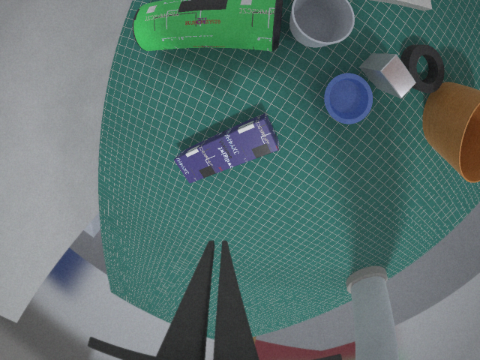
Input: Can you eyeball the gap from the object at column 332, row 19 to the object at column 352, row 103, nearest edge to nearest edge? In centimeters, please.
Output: 3.0cm
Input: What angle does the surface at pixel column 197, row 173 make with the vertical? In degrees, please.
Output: 90°
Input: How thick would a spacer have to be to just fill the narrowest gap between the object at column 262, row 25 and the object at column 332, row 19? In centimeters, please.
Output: 0.8cm
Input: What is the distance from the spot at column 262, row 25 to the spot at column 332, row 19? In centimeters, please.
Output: 8.4cm
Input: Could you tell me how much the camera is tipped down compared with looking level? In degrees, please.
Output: 55°
